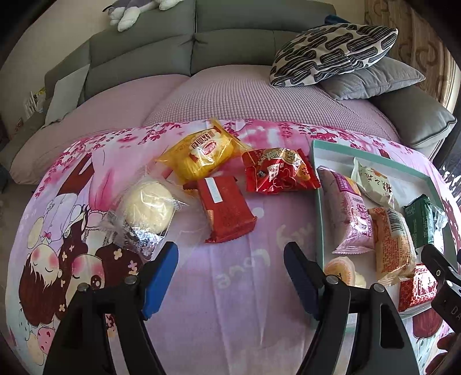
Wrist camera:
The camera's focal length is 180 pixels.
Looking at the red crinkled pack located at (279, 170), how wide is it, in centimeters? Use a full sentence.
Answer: From the image, the width of the red crinkled pack located at (279, 170) is estimated at 5.0 cm.
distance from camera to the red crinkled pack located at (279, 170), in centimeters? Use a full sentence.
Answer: From the lens, the red crinkled pack located at (279, 170) is about 18.9 cm away.
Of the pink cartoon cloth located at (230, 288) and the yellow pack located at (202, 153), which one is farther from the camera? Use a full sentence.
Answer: Of the yellow pack located at (202, 153) and the pink cartoon cloth located at (230, 288), the one sitting further away is the yellow pack.
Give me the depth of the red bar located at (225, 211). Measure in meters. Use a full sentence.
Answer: The distance from the camera to the red bar located at (225, 211) is 0.166 m.
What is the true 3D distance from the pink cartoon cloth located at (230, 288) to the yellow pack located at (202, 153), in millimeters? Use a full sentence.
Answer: The distance from the pink cartoon cloth located at (230, 288) to the yellow pack located at (202, 153) is 149 mm.
